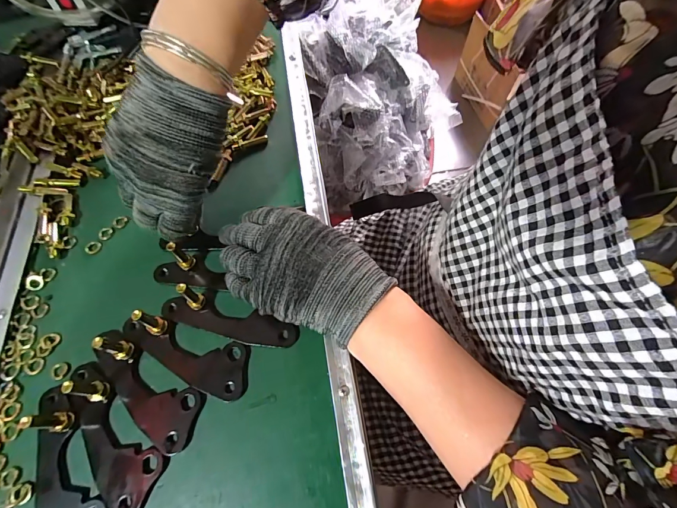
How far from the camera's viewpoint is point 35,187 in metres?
0.328

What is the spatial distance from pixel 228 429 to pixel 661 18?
328 mm

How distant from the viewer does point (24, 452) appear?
241mm

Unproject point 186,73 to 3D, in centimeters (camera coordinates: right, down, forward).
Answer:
(-10.0, -11.9, 22.5)

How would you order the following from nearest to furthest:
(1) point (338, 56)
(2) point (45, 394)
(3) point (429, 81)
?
(2) point (45, 394) < (1) point (338, 56) < (3) point (429, 81)

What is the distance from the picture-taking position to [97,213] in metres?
0.329

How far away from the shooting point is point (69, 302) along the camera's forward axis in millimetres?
292

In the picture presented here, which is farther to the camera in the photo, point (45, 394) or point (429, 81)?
point (429, 81)

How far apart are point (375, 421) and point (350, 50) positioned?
2.276 feet

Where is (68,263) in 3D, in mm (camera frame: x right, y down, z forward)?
(-243, 9, 308)

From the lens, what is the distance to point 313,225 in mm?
248

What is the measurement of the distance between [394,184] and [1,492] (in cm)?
74.3

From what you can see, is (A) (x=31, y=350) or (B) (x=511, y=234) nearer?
(B) (x=511, y=234)

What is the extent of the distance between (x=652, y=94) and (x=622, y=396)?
0.463ft

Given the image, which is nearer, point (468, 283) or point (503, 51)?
point (503, 51)

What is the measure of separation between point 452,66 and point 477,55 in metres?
0.416

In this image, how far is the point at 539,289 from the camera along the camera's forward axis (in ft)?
0.643

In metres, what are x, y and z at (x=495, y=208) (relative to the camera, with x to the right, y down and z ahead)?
(0.114, -0.033, 0.249)

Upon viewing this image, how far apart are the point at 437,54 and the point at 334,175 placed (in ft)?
4.326

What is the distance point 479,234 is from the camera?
0.266 meters

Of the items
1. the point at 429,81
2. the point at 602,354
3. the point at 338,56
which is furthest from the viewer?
the point at 429,81

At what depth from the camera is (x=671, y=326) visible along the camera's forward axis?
0.443 ft

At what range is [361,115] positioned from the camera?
0.704 metres
